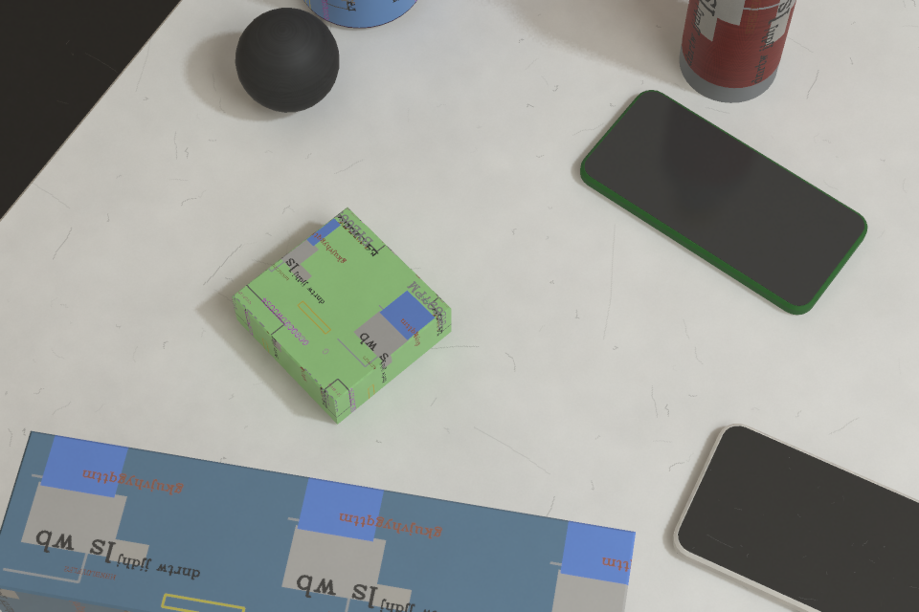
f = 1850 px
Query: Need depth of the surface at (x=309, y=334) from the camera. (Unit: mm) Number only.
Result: 935
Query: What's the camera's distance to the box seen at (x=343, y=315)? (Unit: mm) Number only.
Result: 940
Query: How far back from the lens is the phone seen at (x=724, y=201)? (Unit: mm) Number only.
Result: 993
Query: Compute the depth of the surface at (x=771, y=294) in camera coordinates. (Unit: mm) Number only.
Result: 968
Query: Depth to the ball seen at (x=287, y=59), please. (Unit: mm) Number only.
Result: 982
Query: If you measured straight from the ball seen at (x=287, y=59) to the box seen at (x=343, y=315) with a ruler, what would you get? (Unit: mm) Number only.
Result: 145
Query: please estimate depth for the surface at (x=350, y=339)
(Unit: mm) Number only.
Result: 933
